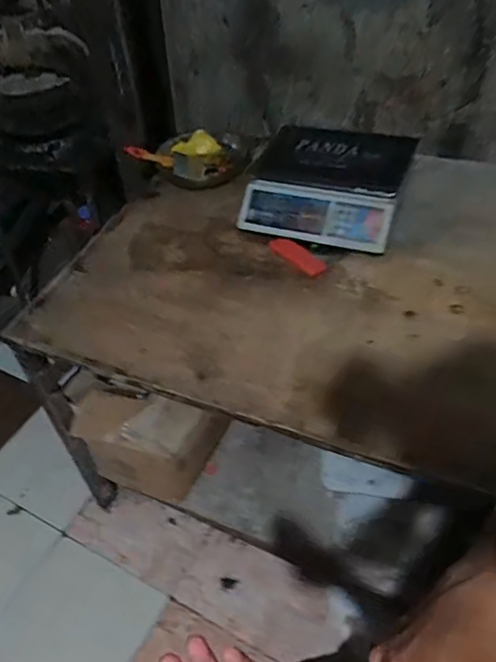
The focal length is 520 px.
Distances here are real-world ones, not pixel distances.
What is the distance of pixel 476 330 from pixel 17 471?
1.458 meters

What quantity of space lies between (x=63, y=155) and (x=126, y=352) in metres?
1.064

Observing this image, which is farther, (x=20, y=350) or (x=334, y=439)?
(x=20, y=350)

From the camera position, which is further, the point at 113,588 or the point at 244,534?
the point at 113,588

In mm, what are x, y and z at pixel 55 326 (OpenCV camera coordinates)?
(-391, -7, 1042)

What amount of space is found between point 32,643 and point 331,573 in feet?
2.800

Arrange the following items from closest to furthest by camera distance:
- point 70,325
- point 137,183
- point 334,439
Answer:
1. point 334,439
2. point 70,325
3. point 137,183

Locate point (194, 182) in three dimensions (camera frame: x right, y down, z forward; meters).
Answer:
(-0.136, -0.370, 1.338)

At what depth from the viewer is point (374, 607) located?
128.5 cm

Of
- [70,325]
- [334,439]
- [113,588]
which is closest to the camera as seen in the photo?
[334,439]

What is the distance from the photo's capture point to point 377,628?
4.111 feet

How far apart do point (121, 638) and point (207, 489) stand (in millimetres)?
481

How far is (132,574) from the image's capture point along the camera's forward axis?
1475mm

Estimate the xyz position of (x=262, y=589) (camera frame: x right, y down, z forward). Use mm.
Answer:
(39, 717, 1405)

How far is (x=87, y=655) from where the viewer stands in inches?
53.22

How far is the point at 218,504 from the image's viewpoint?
1.317 metres

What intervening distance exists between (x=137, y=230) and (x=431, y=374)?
30.57 inches

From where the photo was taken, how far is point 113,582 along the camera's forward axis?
146.4 centimetres

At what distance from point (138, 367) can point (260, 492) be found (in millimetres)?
623

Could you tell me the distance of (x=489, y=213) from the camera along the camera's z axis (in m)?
1.293

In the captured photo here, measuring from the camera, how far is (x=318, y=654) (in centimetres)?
130.1

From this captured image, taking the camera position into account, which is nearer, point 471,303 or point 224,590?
point 471,303

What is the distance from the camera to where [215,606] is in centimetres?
138.4
